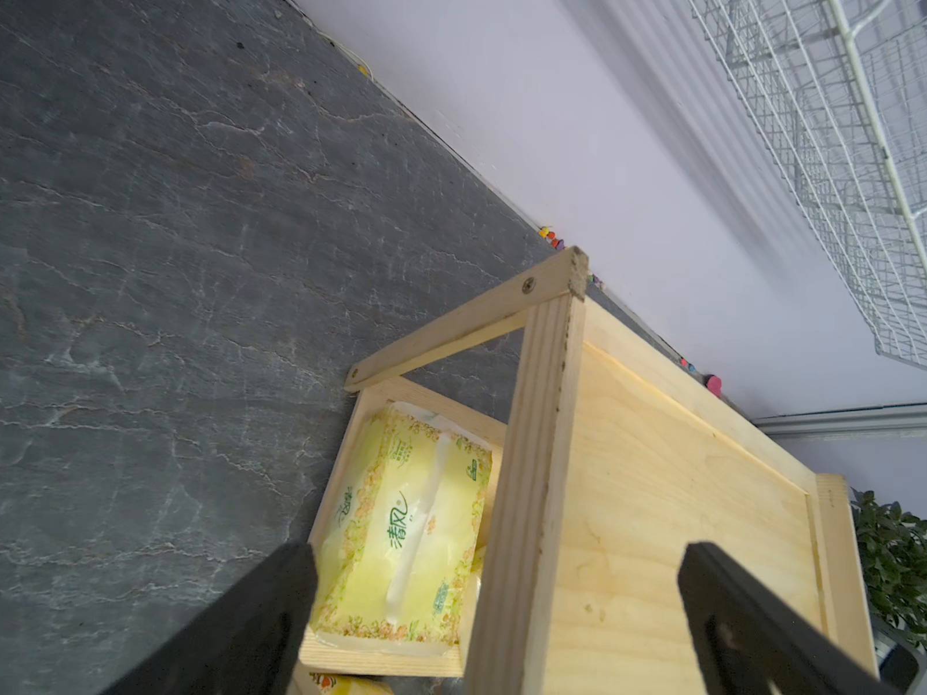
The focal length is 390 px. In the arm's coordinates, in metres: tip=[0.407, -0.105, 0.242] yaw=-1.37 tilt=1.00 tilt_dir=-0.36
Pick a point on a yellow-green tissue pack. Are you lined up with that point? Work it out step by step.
Yellow-green tissue pack: at (394, 556)
Where the gripper would land if lowered vertically: (276, 514)
Error right in the picture ≈ 0.058 m
Error up in the picture ≈ -0.023 m
Picture right, in the arm's axes = (cos(yaw), sin(yaw)) = (cos(-1.37), sin(-1.37)) = (0.199, -0.980)
Picture up, in the arm's axes = (-sin(yaw), cos(yaw)) = (0.980, 0.199)
Move = error right × picture right + error up × picture up = 0.058 × (0.199, -0.980) + (-0.023) × (0.980, 0.199) = (-0.011, -0.061) m
Goal = tip + move = (0.407, -0.105) + (-0.011, -0.061) = (0.396, -0.166) m
Length of the move = √((-0.011)² + (-0.061)²) = 0.062 m
Lined up (within 0.02 m)? 0.062 ≥ 0.02, so no
